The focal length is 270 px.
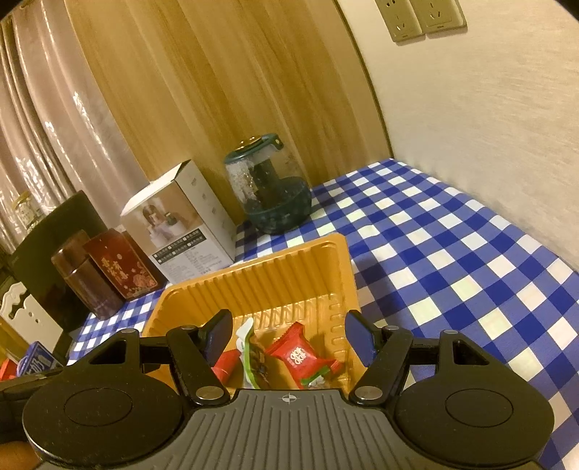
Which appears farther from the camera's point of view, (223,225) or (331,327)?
(223,225)

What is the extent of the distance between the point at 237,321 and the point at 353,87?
49.5cm

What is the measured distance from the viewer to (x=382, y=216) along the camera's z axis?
406 millimetres

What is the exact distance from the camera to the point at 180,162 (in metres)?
0.50

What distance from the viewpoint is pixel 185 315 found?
370 mm

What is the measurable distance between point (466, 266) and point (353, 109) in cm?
40.2

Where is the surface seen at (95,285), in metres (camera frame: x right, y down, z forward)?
(-0.426, 0.077, 0.481)

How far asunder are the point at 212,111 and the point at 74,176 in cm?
129.4

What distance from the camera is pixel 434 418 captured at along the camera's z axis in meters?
0.04

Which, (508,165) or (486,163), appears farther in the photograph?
(486,163)

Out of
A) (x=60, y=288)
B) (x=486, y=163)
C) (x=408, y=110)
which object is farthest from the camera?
(x=60, y=288)

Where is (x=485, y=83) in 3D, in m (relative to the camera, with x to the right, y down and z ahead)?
(0.229, -0.194, 0.206)

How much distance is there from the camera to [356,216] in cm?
43.7

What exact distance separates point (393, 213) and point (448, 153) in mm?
141

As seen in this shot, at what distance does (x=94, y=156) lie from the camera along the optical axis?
1156mm

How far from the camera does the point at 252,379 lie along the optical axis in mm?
234

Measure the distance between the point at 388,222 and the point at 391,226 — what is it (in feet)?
0.04

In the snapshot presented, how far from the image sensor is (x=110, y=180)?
124.8 cm

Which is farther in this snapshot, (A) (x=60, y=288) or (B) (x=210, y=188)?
(A) (x=60, y=288)

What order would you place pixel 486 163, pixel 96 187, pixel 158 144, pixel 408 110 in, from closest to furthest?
pixel 486 163, pixel 408 110, pixel 158 144, pixel 96 187

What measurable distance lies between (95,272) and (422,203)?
0.65 metres

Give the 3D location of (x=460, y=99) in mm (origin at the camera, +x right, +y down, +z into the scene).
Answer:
(229, -202, 267)

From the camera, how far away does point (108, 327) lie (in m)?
0.48
